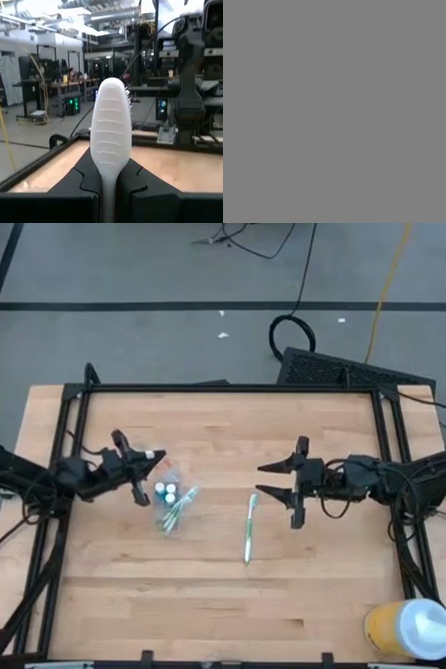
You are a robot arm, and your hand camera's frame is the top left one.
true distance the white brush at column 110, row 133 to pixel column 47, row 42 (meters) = 6.07
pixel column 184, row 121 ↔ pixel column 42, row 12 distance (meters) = 5.58
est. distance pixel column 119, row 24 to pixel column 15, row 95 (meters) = 3.51
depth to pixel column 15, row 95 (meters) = 5.56
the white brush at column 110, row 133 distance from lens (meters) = 0.08
